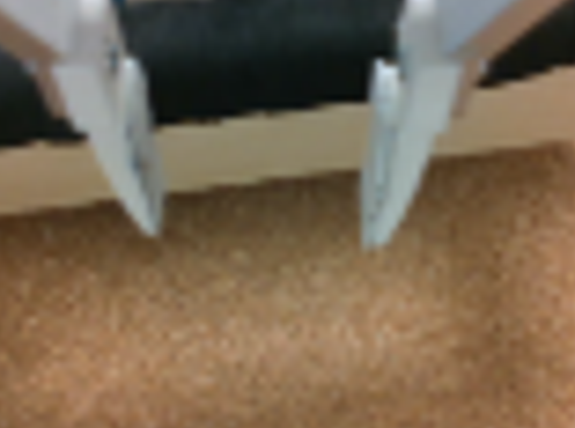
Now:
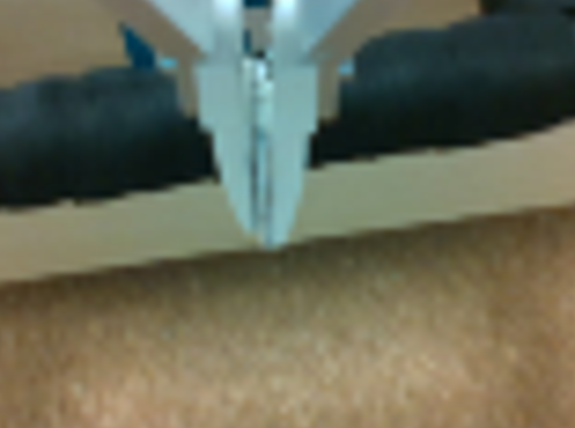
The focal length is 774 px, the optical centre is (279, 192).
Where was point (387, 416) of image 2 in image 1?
[314, 207]
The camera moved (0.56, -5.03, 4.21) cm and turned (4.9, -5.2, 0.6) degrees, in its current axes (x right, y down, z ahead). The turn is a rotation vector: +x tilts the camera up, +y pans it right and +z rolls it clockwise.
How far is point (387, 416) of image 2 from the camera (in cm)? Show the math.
Same point in image 1: (314, 207)
Lens distortion: small
Without the rotation = (314, 207) rotated by (-4.9, 5.2, -0.6) degrees = (386, 273)
Disparity in y = 273 − 416 = -143 px
Pixels from centre = 273 − 192 = 81 px
Depth = (focal length × move down − pixels from centre × move ahead) / disparity = (774 × (-5.03) − 81 × 4.21) / (-143) = (-3893.22 − 341.01) / (-143) = -4234.23 / (-143) = 29.6 cm
